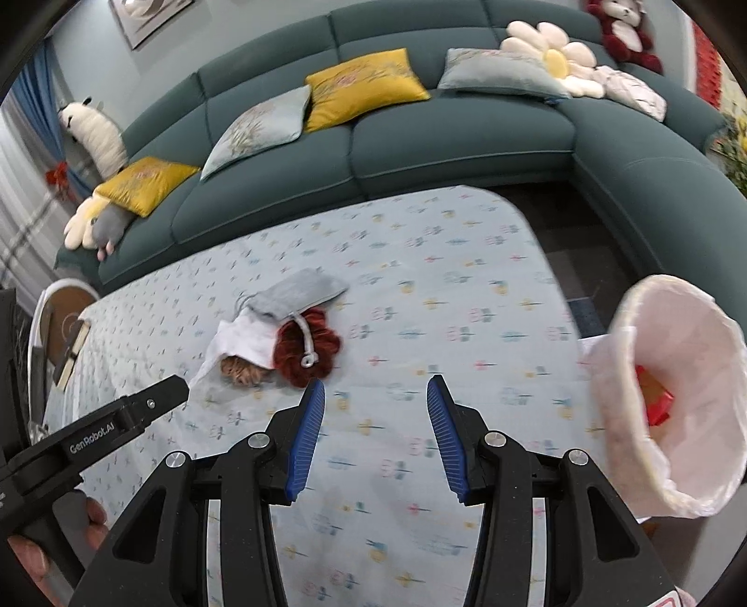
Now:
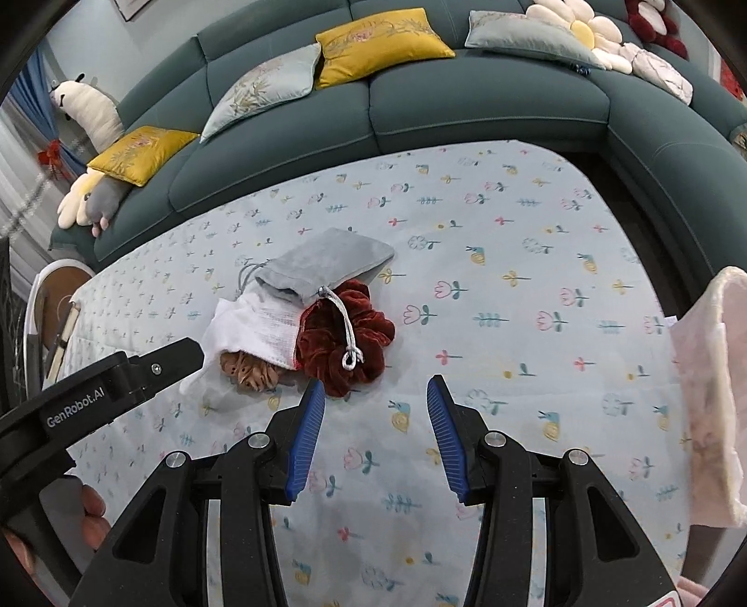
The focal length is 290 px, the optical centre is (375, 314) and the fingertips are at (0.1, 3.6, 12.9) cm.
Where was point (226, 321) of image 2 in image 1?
[226, 334]
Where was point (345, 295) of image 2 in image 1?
[308, 317]
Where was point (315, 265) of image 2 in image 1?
[289, 296]
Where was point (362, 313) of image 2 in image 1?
[318, 330]
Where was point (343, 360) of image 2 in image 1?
[302, 361]
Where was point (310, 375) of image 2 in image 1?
[281, 372]
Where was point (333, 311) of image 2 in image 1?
[298, 329]
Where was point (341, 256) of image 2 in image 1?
[307, 290]
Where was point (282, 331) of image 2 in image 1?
[264, 343]
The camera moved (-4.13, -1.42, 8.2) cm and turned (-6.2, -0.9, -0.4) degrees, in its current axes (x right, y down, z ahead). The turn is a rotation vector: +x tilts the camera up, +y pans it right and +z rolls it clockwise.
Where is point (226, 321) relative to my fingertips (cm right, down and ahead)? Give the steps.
In image 1: (226, 334)
Lens distortion: too large to triangulate
Estimated depth ≈ 18.6 cm
Right of the camera ≈ -10.5 cm
Down from the camera ≈ 0.5 cm
Offset = (right, down, depth) − fingertips = (-10.5, 0.5, 18.6) − (0.1, 3.6, 12.9) = (-10.6, -3.1, 5.7) cm
Between the fingers? no
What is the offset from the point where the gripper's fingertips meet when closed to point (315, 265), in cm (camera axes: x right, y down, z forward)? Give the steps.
In image 1: (289, 296)
Lens distortion: too large to triangulate
Estimated depth ≈ 20.7 cm
Right of the camera ≈ -4.4 cm
Down from the camera ≈ -3.6 cm
Offset = (right, down, depth) − fingertips = (-4.4, -3.6, 20.7) − (0.1, 3.6, 12.9) = (-4.5, -7.2, 7.8) cm
Between the fingers? no
